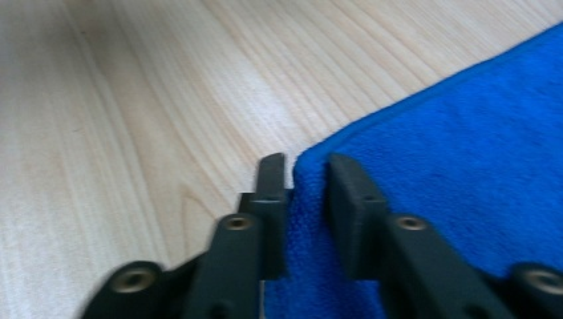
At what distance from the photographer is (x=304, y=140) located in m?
0.13

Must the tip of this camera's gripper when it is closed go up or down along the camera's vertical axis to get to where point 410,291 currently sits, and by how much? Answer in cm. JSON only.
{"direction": "down", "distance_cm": 1.9}

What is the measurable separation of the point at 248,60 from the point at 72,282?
11.9 cm

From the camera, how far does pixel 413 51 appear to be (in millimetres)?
150

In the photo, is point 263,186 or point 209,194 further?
point 209,194

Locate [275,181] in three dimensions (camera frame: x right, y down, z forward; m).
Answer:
(-0.002, 0.006, 0.082)

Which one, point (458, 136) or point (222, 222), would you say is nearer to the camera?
point (222, 222)

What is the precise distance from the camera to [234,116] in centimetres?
13.2

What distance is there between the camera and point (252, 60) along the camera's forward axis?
147 mm

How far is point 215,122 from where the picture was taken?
0.13m

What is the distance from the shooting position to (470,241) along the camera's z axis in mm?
89

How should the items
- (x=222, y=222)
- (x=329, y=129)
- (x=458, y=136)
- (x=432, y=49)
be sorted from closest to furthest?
1. (x=222, y=222)
2. (x=458, y=136)
3. (x=329, y=129)
4. (x=432, y=49)

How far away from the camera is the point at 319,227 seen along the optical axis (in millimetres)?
90

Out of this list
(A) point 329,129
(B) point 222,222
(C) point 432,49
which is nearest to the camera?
(B) point 222,222

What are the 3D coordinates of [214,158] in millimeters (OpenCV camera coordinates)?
(-28, 0, 122)

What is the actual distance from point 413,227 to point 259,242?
0.04 meters

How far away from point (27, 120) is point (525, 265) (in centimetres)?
18.5

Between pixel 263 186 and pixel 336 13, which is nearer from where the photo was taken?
pixel 263 186

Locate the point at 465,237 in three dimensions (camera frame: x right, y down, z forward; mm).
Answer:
(58, 24, 90)

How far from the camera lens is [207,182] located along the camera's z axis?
0.12m

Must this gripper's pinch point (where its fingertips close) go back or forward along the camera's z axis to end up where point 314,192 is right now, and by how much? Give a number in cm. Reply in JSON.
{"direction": "back", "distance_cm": 1.9}

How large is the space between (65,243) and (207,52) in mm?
106

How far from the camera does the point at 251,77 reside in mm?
142

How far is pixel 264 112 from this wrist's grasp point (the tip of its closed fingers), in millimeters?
38

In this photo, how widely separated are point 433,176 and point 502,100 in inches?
2.41

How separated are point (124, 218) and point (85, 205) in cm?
1.8

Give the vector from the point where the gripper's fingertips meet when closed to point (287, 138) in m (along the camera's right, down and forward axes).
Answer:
(-0.006, -0.015, 0.014)
